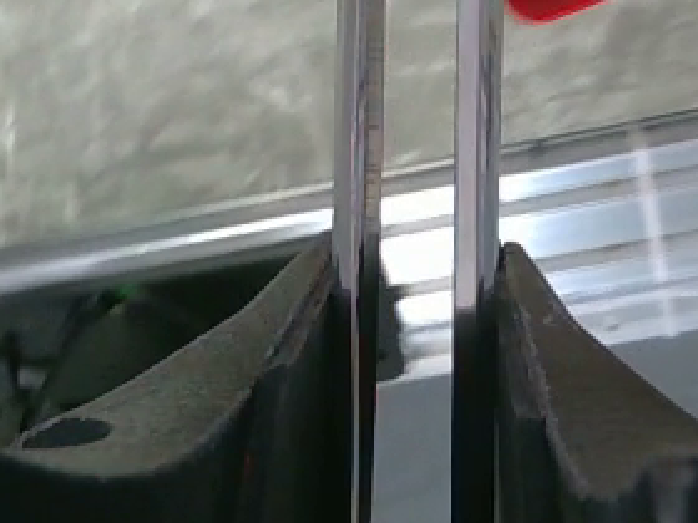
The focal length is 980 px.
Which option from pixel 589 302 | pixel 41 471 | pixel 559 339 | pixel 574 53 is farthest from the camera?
pixel 589 302

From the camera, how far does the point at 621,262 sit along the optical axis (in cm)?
37.6

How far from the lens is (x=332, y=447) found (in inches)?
4.98

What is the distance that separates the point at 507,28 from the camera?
0.33 m

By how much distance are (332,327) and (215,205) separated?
0.27 meters

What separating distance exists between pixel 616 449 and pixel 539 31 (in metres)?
0.27

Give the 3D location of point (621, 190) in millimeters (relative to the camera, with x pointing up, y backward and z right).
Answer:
(26, -357, 102)

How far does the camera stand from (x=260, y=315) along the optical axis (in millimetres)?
111

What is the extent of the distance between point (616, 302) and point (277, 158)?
0.478 ft

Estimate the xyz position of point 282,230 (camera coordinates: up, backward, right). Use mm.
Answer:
(13, -383, -24)

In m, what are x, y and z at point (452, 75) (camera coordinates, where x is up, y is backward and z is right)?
(0.065, -0.338, 0.037)

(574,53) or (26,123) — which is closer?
(574,53)

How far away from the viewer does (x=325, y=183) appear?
37.0 cm

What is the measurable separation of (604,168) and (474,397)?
0.25m

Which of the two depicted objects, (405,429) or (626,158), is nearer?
(626,158)

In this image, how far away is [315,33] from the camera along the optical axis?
33.4 centimetres

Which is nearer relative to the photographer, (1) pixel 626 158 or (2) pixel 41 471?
(2) pixel 41 471

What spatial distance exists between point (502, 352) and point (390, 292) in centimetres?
28.8

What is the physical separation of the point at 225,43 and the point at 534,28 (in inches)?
4.22

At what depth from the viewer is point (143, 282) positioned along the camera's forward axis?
0.39 metres

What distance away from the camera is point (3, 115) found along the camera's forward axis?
0.36m

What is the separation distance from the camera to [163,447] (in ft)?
0.24

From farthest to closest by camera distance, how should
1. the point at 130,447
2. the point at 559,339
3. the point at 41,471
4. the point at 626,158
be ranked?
the point at 626,158 → the point at 559,339 → the point at 130,447 → the point at 41,471
